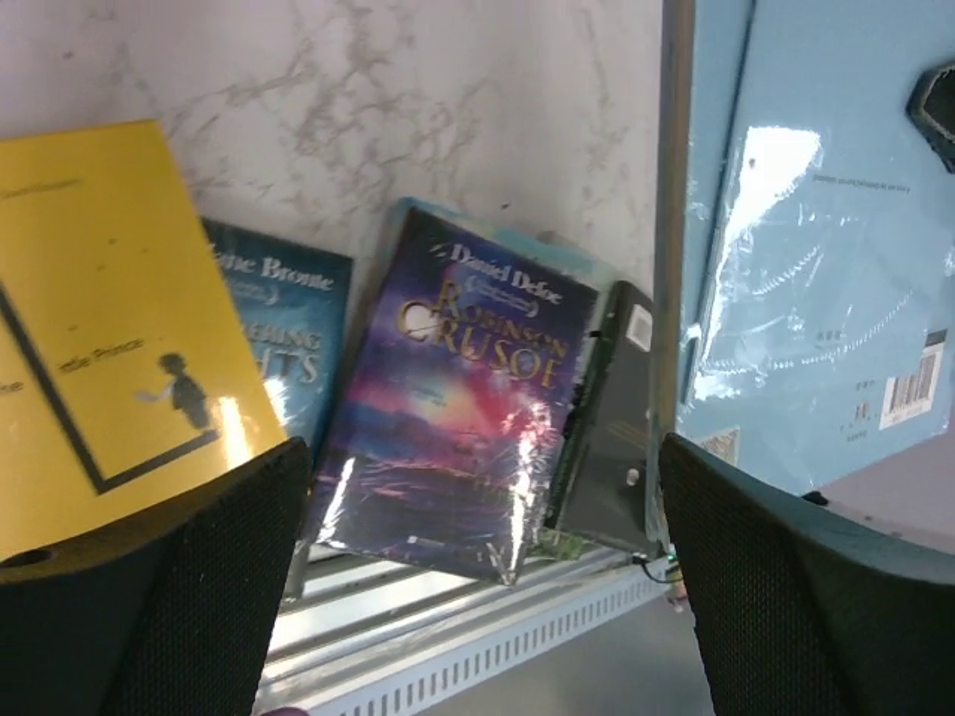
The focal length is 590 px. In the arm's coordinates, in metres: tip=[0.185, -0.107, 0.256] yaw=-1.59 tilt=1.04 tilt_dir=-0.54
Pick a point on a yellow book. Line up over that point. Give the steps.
Yellow book: at (135, 399)
Spot straight below the gripper: (226, 385)
Gap right in the picture: about -0.044 m
Gap up in the picture: about -0.005 m
Picture right, in the arm's axes = (cos(yaw), sin(yaw)) = (cos(-1.59), sin(-1.59)) = (-0.019, -1.000)
Picture up, in the arm's axes = (-sin(yaw), cos(yaw)) = (1.000, -0.019)
Move = gap right * picture right + gap up * picture up = -0.044 * (-0.019, -1.000) + (-0.005) * (1.000, -0.019) = (-0.004, 0.044) m
New position = tip + move = (0.185, -0.107) + (-0.004, 0.044) = (0.181, -0.063) m
Length of the move = sqrt((-0.004)^2 + 0.044^2) = 0.044 m
Lined up before the move (within 0.02 m)? 0.044 >= 0.02, so no
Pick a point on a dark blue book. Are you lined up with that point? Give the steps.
Dark blue book: at (442, 446)
Spot straight below the gripper: (226, 385)
Gap right in the picture: about 0.125 m
Gap up in the picture: about -0.046 m
Picture right, in the arm's axes = (cos(yaw), sin(yaw)) = (cos(-1.59), sin(-1.59)) = (-0.019, -1.000)
Picture up, in the arm's axes = (-sin(yaw), cos(yaw)) = (1.000, -0.019)
Move = gap right * picture right + gap up * picture up = 0.125 * (-0.019, -1.000) + (-0.046) * (1.000, -0.019) = (-0.048, -0.124) m
New position = tip + move = (0.185, -0.107) + (-0.048, -0.124) = (0.137, -0.231) m
Length of the move = sqrt((-0.048)^2 + (-0.124)^2) = 0.133 m
Lined up (within 0.02 m)? 0.133 >= 0.02, so no
